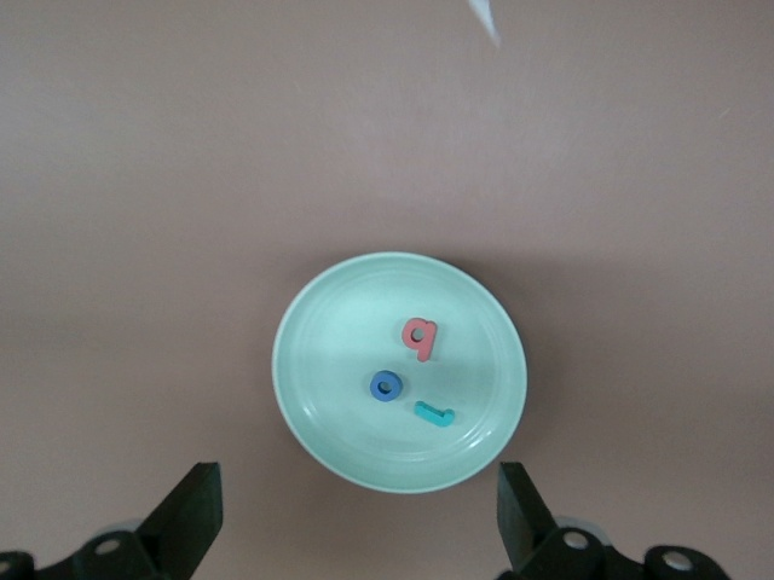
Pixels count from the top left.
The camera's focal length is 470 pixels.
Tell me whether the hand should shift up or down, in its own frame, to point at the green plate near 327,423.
Down.
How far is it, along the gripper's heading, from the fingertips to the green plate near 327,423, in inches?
8.9 in.
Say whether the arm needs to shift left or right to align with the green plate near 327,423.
Left.
